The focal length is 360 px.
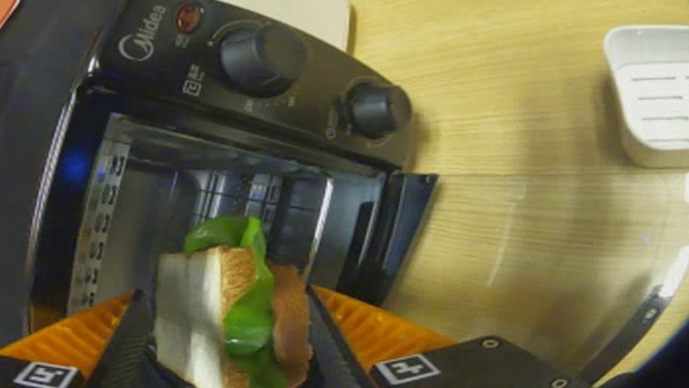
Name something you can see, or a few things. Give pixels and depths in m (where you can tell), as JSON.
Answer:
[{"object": "toaster oven", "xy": [211, 133], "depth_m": 0.134}, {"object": "sandwich", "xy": [229, 314]}]

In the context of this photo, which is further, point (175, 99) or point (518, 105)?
point (518, 105)

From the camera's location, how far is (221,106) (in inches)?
4.98

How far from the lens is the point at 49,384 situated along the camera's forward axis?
0.05 m

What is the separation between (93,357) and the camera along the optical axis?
0.07 metres

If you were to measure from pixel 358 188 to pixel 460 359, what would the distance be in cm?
13.8

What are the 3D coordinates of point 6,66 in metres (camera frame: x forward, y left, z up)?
(0.325, 0.474, 0.218)

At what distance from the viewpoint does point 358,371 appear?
3.33 inches

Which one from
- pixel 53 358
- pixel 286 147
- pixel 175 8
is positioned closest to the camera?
pixel 53 358

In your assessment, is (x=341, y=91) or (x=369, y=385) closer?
(x=369, y=385)

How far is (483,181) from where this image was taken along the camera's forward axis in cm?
19.3

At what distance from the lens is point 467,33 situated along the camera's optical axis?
0.679 ft

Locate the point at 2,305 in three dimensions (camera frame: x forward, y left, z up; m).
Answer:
(0.367, 0.521, -0.231)

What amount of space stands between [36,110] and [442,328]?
0.58 m

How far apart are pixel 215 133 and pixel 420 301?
0.15m

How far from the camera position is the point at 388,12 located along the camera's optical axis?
255 millimetres

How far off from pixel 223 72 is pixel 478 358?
0.14 m

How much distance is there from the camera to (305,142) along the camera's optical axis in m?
0.16
